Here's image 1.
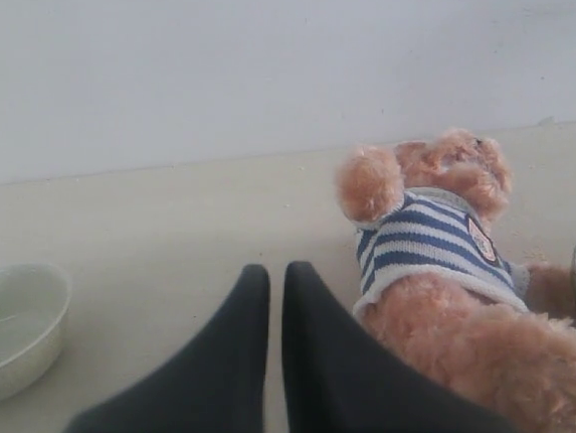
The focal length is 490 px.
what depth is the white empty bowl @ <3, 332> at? From the viewpoint of this photo, the white empty bowl @ <3, 332> is 16.8 inches away.
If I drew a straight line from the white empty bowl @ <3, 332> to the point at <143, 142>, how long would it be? The point at <143, 142> lies at a distance from the white empty bowl @ <3, 332> of about 14.7 inches.
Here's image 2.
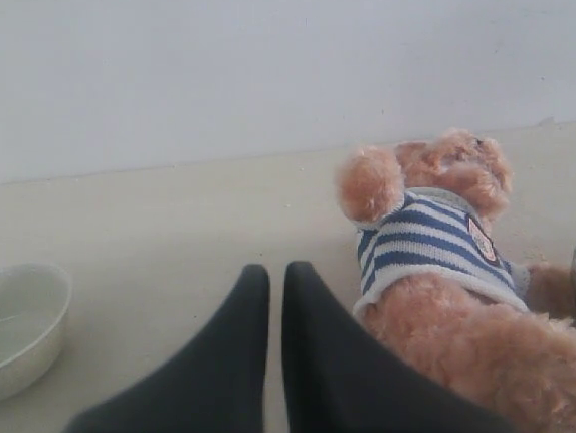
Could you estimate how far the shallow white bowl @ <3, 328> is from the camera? The shallow white bowl @ <3, 328> sits 16.9 inches from the camera.
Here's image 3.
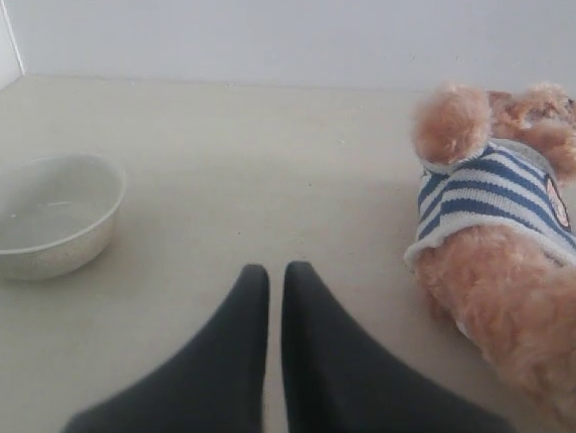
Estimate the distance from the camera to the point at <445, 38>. From where the picture was taken, the point at <445, 38> is about 26.2 inches away.
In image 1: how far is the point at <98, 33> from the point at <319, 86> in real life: The segment joining the point at <319, 86> and the point at <98, 33> has a length of 12.1 inches.
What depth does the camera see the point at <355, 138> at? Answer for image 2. Seen from the camera, the point at <355, 138> lies at a depth of 29.4 inches.
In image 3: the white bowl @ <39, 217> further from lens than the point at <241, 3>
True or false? false
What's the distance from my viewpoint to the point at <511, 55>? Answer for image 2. The camera is separated from the point at <511, 55> by 27.2 inches.
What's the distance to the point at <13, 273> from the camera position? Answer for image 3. The point at <13, 273> has a depth from the camera of 14.2 inches.
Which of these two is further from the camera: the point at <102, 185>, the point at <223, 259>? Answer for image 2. Between the point at <102, 185> and the point at <223, 259>, the greater distance from the camera belongs to the point at <102, 185>.
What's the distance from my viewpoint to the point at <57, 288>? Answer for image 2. In camera coordinates, the point at <57, 288> has a depth of 16.6 inches.
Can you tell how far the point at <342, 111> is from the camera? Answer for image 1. From where the picture was taken, the point at <342, 111> is about 28.5 inches away.
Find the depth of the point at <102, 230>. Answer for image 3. The distance from the camera to the point at <102, 230> is 14.4 inches.
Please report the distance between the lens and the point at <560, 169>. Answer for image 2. The camera is separated from the point at <560, 169> by 24.2 inches.
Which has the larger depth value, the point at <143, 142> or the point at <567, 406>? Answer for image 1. Given the point at <143, 142> and the point at <567, 406>, the farther one from the lens is the point at <143, 142>.
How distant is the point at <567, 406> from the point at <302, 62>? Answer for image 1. From the point at <302, 62> to the point at <567, 406> it is 22.5 inches.
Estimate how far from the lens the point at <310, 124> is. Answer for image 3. The distance between the lens and the point at <310, 124> is 24.5 inches.
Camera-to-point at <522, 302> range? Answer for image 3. The camera sees the point at <522, 302> at a depth of 9.0 inches.
